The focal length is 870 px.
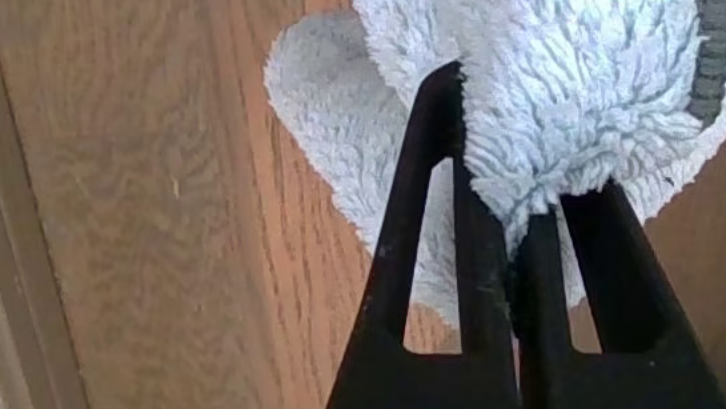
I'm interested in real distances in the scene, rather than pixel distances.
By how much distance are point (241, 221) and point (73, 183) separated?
10.1cm

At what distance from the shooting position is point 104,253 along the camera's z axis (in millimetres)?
547

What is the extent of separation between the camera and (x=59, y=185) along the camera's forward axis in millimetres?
525

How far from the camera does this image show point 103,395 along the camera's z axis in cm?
60.3

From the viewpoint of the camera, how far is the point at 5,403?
53.6 centimetres

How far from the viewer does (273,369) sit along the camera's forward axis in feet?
1.919

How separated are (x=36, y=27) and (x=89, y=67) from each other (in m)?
0.035

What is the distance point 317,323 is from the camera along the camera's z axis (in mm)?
564

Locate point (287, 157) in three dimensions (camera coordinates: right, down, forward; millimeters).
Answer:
(-43, -28, 508)

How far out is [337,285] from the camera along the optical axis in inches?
21.63

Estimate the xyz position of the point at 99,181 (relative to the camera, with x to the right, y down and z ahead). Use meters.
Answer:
(-0.154, -0.014, 0.522)

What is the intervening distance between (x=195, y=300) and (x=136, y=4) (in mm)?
192

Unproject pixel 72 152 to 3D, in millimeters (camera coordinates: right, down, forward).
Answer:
(-168, -31, 514)

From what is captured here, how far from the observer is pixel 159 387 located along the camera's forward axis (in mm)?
596

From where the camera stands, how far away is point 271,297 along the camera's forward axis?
55.6 centimetres
